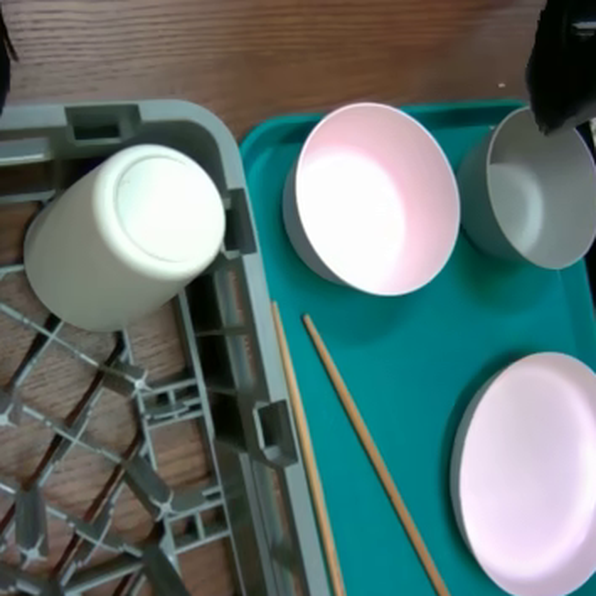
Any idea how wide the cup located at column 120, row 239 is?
The width of the cup located at column 120, row 239 is 5.9 centimetres.
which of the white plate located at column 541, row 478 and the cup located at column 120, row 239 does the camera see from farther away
Between the white plate located at column 541, row 478 and the cup located at column 120, row 239, the one lying at greater depth is the white plate.
